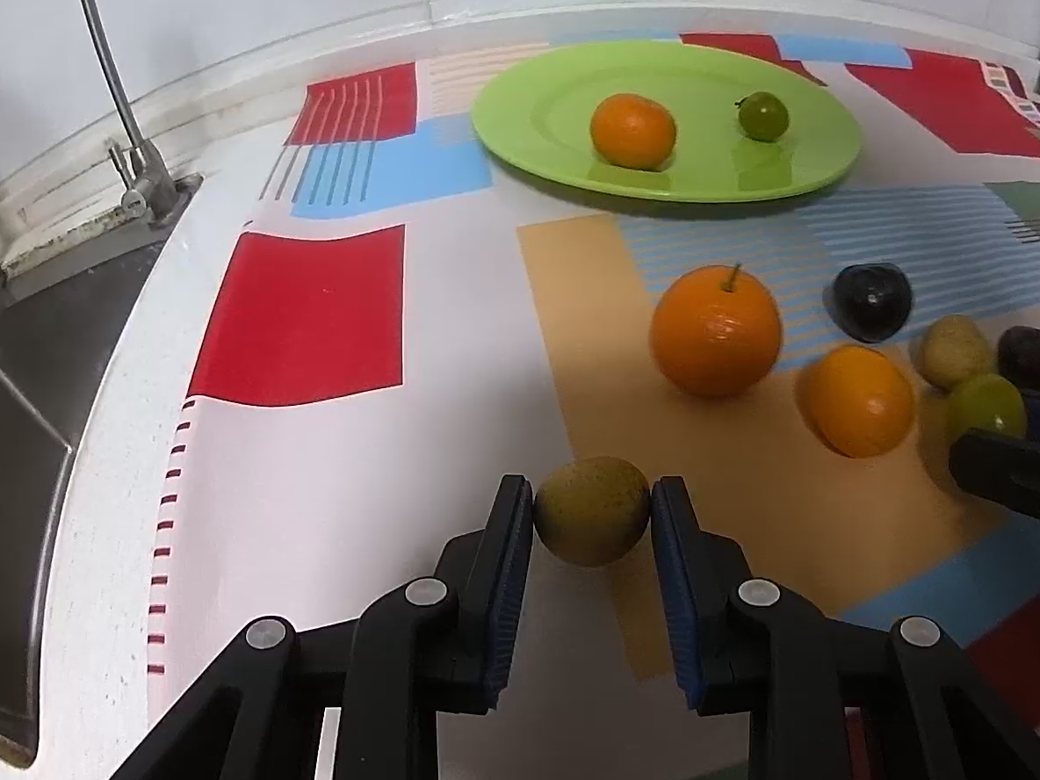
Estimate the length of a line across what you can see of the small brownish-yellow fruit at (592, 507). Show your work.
True size ≈ 2.4 cm
Edges: (592, 457), (592, 567)
Apparent size = 567 - 457 = 110 px
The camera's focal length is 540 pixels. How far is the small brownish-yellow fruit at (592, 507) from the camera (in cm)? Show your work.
Distance from the camera = focal length · true size / apparent size = 540 · 2.4 / 110 = 11.8 cm
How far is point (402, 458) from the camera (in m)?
0.15
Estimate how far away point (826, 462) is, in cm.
15.0
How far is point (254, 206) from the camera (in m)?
0.23
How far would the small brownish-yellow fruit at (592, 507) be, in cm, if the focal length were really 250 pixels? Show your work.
Distance from the camera = focal length · true size / apparent size = 250 · 2.4 / 110 = 5.5 cm
